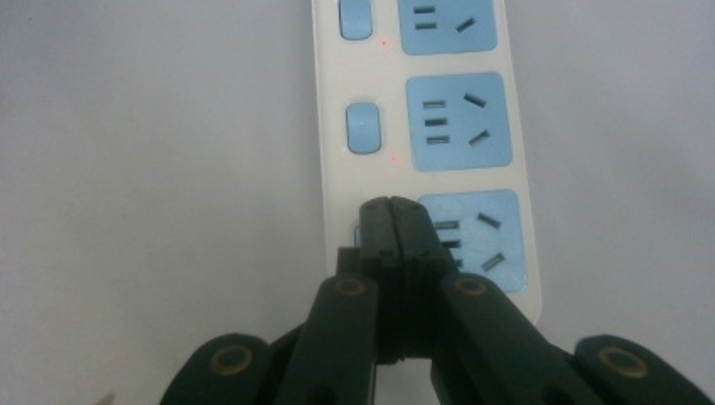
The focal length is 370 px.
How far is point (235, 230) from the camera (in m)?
0.153
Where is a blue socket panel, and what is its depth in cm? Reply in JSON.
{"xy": [459, 122], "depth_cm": 12.9}
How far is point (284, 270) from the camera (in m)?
0.151
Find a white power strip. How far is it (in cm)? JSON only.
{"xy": [338, 102], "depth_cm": 13.2}
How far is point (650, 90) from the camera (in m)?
0.159
